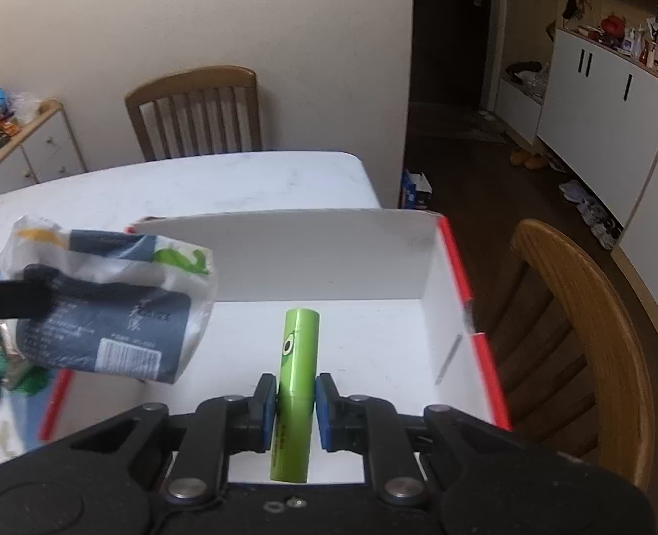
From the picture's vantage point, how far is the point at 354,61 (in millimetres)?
1113

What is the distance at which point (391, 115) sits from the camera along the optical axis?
1269mm

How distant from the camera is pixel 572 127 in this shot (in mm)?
1724

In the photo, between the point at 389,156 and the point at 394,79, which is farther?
the point at 389,156

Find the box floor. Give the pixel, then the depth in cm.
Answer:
(369, 345), 33.3 cm

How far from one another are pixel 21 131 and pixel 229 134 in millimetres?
775

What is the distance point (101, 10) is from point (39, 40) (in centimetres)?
28.1

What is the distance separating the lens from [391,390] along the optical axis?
30.1cm

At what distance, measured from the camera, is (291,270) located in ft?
1.128

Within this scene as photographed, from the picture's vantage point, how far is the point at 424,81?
2.551 meters

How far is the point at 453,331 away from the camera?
26.3 cm

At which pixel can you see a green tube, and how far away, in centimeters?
(298, 383), 12.8 centimeters

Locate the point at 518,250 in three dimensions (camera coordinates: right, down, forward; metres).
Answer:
(0.276, -0.028, 0.485)

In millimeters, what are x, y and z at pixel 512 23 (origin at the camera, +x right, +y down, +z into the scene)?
(1424, -1873, 2089)

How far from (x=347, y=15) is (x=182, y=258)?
1.183m

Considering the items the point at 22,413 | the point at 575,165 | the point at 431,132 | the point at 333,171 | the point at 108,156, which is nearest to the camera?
the point at 22,413

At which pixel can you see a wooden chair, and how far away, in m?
[587,334], 0.362 m

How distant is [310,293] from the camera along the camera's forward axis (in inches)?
14.28

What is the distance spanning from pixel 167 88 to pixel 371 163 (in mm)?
808

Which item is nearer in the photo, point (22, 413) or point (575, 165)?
point (22, 413)
